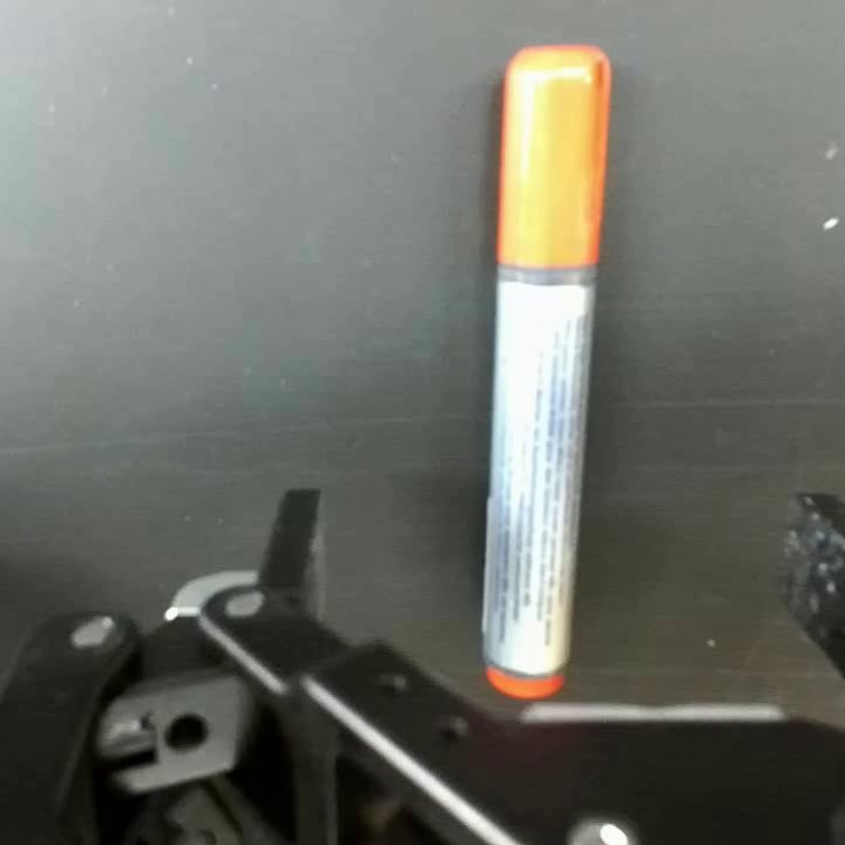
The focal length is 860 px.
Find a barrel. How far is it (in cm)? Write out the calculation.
Position in the image: (536, 470)
Opposite edges: (523, 699), (559, 47)
Size in pixels = sqrt((559 - 523)^2 + (699 - 47)^2) = 653 px
Physical size: about 13.3 cm
Depth = focal length * physical size / size in pixels = 860 * 13.3 / 653 = 17.5 cm
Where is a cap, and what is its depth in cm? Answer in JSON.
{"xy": [552, 157], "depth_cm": 15.0}
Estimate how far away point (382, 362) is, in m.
0.18
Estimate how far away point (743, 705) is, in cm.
20.6
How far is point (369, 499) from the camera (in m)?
0.19
